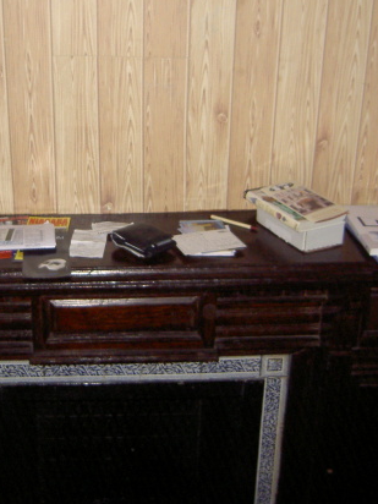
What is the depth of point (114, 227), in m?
1.837
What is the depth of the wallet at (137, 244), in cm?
173.9
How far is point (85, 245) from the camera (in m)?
1.750
